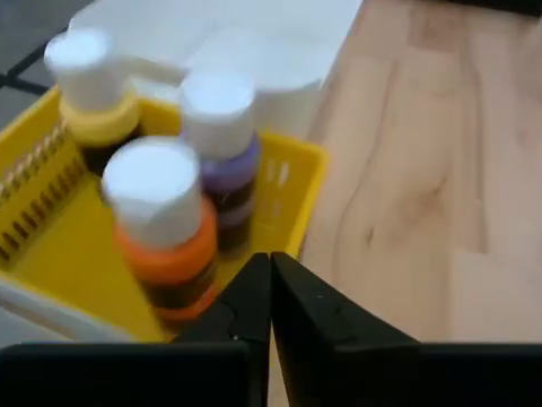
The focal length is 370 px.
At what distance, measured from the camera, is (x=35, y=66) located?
1717 mm

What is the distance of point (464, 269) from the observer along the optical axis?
0.207 m

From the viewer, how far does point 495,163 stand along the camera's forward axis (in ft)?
0.856

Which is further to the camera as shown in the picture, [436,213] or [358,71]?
[358,71]

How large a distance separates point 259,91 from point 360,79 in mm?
179

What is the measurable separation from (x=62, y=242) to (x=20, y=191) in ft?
0.113

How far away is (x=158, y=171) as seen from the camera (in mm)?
99

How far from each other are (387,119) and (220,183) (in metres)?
0.187

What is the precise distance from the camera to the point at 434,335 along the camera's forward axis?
0.183m

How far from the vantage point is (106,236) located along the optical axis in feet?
0.651

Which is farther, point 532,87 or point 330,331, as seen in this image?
point 532,87

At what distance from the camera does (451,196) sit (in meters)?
0.240

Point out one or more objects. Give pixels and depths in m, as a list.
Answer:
- yellow bottle [95, 96]: 0.141 m
- purple bottle [223, 153]: 0.131 m
- orange bottle [165, 235]: 0.102 m

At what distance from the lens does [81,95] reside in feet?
0.455

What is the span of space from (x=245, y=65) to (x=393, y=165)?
5.89 inches

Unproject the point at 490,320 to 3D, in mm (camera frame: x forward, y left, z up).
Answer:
(190, -109, -59)

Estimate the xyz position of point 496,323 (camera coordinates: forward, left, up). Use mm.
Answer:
(190, -112, -60)

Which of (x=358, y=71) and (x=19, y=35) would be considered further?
(x=19, y=35)
